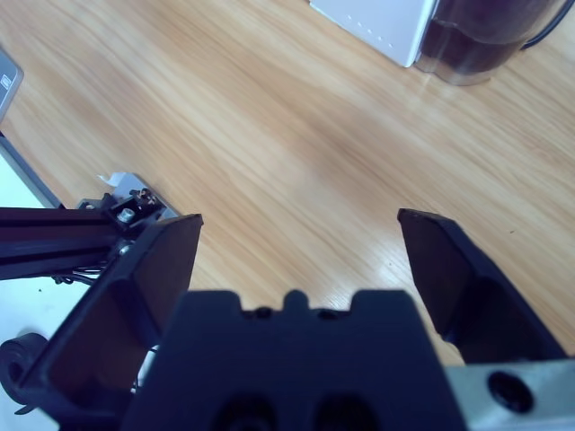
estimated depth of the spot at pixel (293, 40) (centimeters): 28.3
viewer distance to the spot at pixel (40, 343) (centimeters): 37.6
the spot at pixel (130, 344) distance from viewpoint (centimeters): 7.7
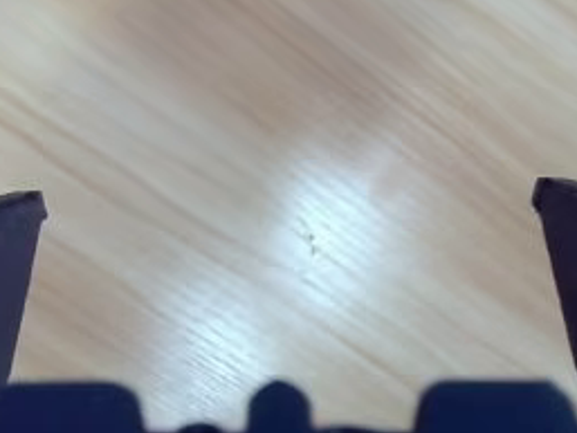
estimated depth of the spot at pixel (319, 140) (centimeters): 25.2
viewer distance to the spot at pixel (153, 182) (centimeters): 25.2
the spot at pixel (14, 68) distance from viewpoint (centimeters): 24.3
